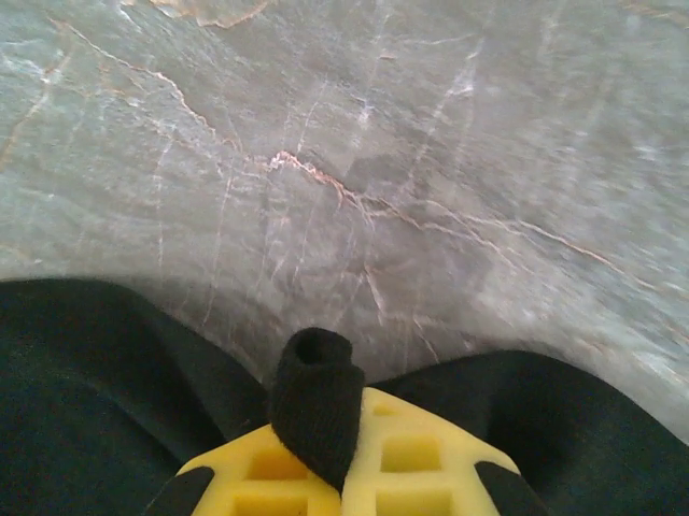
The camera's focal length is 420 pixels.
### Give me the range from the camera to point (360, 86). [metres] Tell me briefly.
Approximately 0.111 metres.

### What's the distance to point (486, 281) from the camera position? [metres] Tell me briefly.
Maybe 0.116 metres.

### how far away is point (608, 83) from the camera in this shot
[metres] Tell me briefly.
It's roughly 0.106 metres from the lens.

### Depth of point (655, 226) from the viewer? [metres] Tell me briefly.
0.110 metres, roughly.

